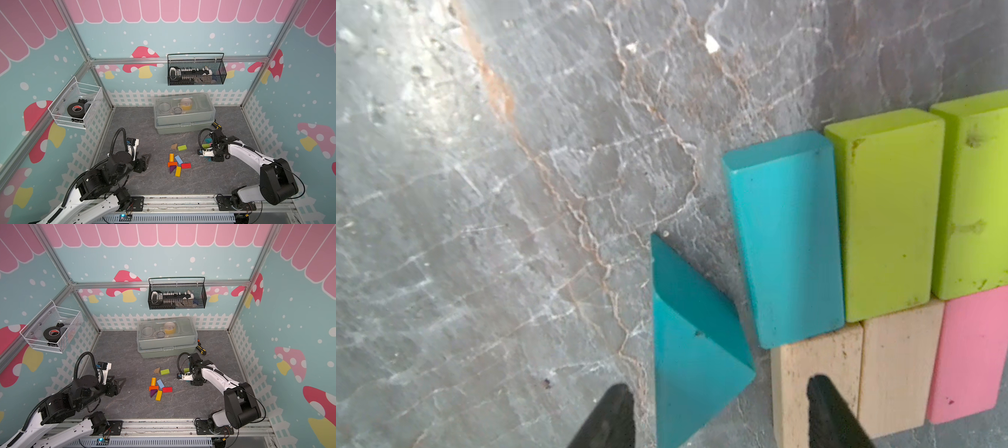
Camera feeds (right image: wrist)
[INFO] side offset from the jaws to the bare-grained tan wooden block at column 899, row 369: Right 0.066m
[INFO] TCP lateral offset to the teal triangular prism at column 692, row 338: Left 0.007m
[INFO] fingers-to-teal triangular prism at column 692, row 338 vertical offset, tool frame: Up 0.010m
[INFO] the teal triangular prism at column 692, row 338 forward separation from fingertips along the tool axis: 0.013m
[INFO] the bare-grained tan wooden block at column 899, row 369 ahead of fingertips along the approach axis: 0.039m
